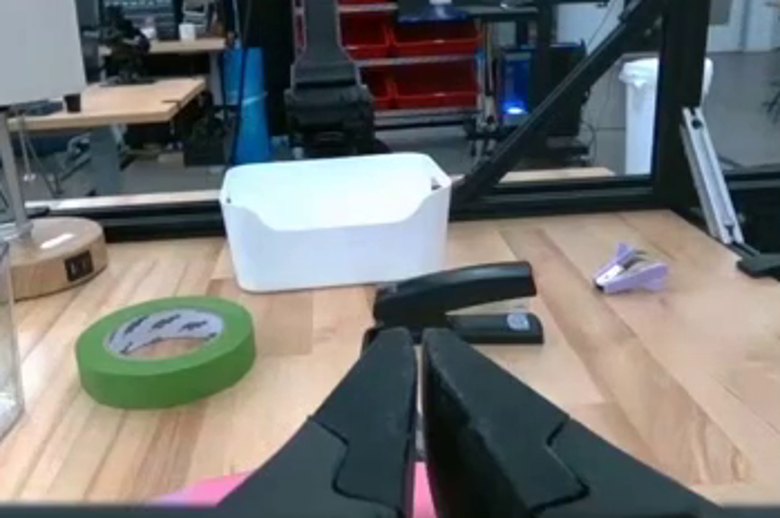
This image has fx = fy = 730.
<question>In standard image coordinates, is the x value of the green tape less than half the image width?</question>
<answer>Yes</answer>
<question>Was the camera aimed too far right to have the green tape centred?</question>
<answer>Yes</answer>
